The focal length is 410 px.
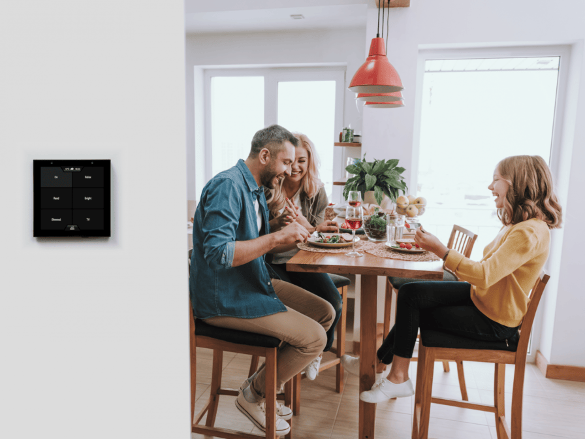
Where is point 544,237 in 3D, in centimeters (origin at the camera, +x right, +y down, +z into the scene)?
(99, 7, 159)

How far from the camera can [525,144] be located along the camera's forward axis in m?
2.82

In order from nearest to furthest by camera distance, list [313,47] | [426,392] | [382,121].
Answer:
1. [426,392]
2. [382,121]
3. [313,47]

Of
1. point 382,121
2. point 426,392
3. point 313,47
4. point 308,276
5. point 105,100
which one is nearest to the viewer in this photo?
point 105,100

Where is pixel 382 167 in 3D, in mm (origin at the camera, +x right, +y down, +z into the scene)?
(556, -319, 2507)

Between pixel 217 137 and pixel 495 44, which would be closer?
pixel 495 44

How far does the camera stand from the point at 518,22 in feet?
8.20

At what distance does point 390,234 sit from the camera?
74.3 inches

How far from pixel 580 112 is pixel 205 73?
3.23 metres

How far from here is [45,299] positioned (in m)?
0.48

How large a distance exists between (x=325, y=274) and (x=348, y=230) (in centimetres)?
28

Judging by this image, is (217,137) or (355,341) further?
(217,137)

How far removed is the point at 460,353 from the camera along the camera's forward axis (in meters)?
1.62

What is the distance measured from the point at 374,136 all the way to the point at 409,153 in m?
0.26

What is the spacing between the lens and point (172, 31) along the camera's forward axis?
456mm

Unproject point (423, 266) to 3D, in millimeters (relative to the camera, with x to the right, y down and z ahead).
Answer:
(483, 172, 1502)

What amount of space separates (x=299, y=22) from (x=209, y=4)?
2.59 feet

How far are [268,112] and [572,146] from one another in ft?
8.62

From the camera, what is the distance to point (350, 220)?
1.75 metres

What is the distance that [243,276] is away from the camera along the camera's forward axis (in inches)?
61.6

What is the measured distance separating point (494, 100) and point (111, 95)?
9.78 ft

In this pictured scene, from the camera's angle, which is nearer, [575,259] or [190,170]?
[575,259]

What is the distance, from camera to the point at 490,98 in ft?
9.40
